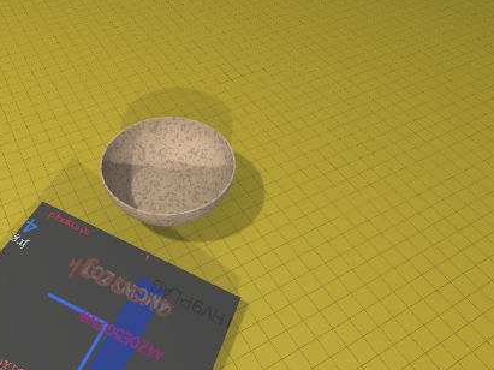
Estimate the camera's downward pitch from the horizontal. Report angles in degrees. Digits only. 49
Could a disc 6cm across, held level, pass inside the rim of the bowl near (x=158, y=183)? yes
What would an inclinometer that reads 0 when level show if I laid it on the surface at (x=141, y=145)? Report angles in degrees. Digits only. 60
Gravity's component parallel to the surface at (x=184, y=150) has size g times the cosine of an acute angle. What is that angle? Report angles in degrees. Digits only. 40
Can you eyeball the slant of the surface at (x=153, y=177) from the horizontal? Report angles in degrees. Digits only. 0
